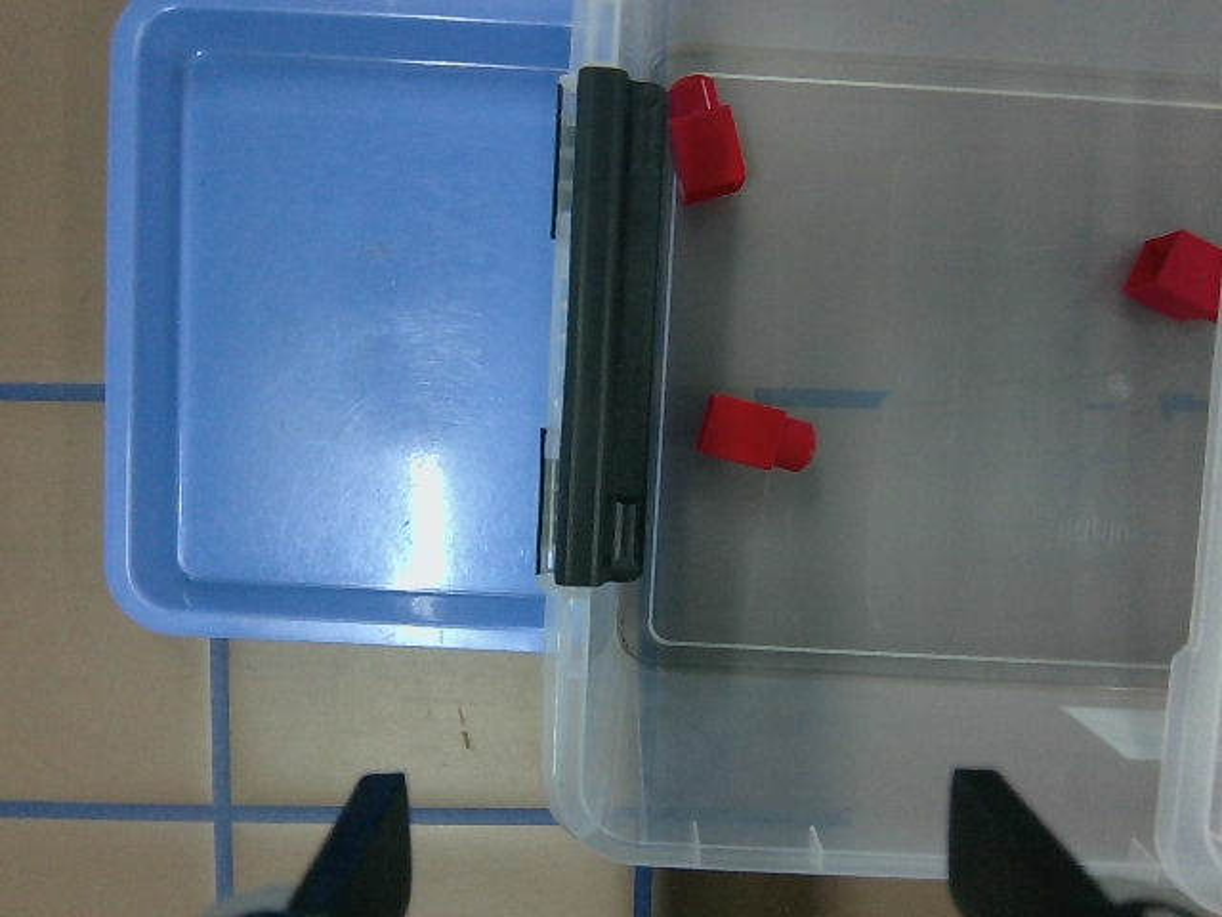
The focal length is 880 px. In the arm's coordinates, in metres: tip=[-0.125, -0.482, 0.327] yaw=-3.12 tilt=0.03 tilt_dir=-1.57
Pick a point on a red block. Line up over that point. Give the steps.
Red block: pixel (1177, 272)
Going straight down, the gripper lands at: (638, 523)
Gap right in the image ~ 0.277 m
Gap up in the image ~ 0.131 m
Image right, in the arm's axes = (cos(yaw), sin(yaw)) = (cos(-3.12), sin(-3.12)) = (-1.000, -0.022)
Image up, in the arm's axes = (-sin(yaw), cos(yaw)) = (0.022, -1.000)
Move = gap right * image right + gap up * image up = 0.277 * (-1.000, -0.022) + 0.131 * (0.022, -1.000) = (-0.274, -0.137) m
New position = tip + move = (-0.125, -0.482) + (-0.274, -0.137) = (-0.399, -0.619) m
Distance to move = sqrt((-0.274)**2 + (-0.137)**2) = 0.306 m
Lined up before the move (within 0.02 m)? 0.306 >= 0.02, so no
